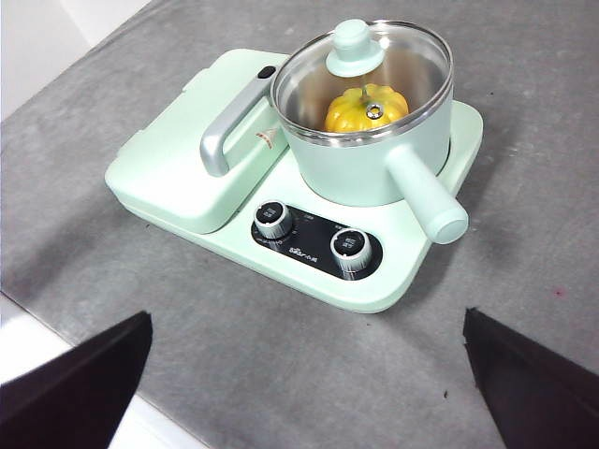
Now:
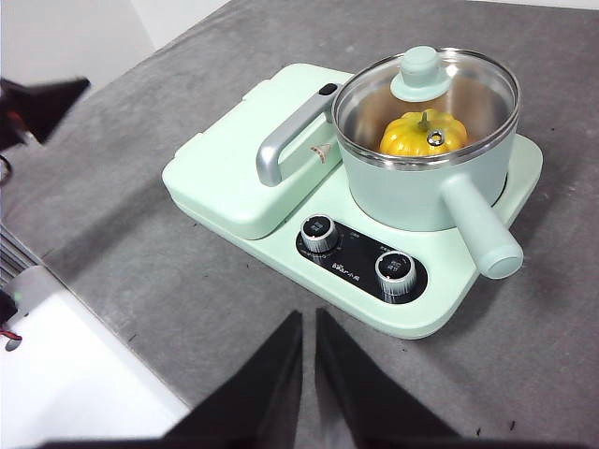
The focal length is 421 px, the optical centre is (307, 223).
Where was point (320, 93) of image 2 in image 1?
[259, 76]
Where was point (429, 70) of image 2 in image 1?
[360, 44]
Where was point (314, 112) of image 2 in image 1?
[254, 97]
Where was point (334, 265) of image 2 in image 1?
[291, 249]
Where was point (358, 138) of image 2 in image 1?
[302, 119]
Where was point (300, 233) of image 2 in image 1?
[254, 221]
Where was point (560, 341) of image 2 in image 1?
[514, 297]
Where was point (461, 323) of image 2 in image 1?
[420, 291]
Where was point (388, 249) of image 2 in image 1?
[342, 227]
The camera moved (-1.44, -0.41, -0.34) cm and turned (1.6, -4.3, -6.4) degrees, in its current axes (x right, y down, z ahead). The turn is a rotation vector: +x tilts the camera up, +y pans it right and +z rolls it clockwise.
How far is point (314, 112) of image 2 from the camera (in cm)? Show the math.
In image 1: (254, 97)
Lens distortion: small
With the camera's turn undone = (254, 97) rotated by (-1.6, 4.3, 6.4) degrees = (300, 107)
Parallax in x = 300 - 314 = -14 px
Pixels from centre = 300 - 307 = -7 px
Depth = (focal length × move right - pixels from centre × move ahead) / parallax = (421 × (-1.44) - (-7) × (-0.34)) / (-14) = (-606.24 - 2.38) / (-14) = -608.62 / (-14) = 43.5 cm
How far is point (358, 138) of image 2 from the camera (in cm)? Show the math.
In image 1: (302, 119)
Lens distortion: small
With the camera's turn undone = (302, 119) rotated by (-1.6, 4.3, 6.4) degrees = (344, 133)
Parallax in x = 344 - 358 = -14 px
Pixels from centre = 344 - 307 = 37 px
Depth = (focal length × move right - pixels from centre × move ahead) / parallax = (421 × (-1.44) - 37 × (-0.34)) / (-14) = (-606.24 - (-12.58)) / (-14) = -593.66 / (-14) = 42.4 cm
